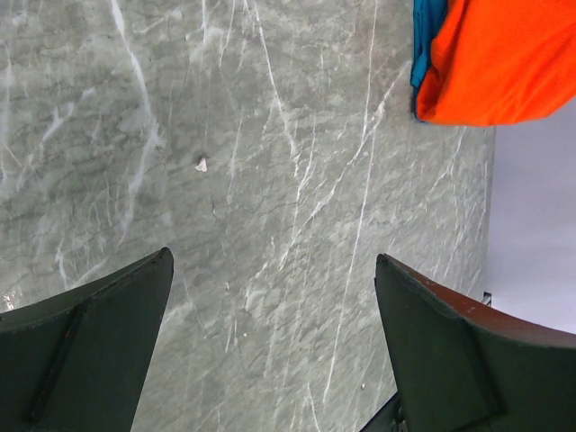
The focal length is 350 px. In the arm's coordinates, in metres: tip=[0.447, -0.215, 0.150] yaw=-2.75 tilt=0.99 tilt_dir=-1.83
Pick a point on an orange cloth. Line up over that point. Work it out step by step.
Orange cloth: pixel (502, 69)
Where the gripper would land: (152, 220)
Offset right in the picture ≈ 0.412 m
Offset up in the picture ≈ 0.160 m
Picture right, in the arm's axes = (cos(yaw), sin(yaw)) = (cos(-2.75), sin(-2.75)) = (-0.924, -0.382)
Picture up, in the arm's axes = (-sin(yaw), cos(yaw)) = (0.382, -0.924)
Move = offset right × picture right + offset up × picture up = 0.412 × (-0.924, -0.382) + 0.160 × (0.382, -0.924) = (-0.320, -0.305) m
Goal = tip + move = (0.447, -0.215) + (-0.320, -0.305) = (0.127, -0.520) m
Length of the move = √((-0.320)² + (-0.305)²) = 0.442 m
Already lined up (within 0.02 m)? 0.442 ≥ 0.02, so no
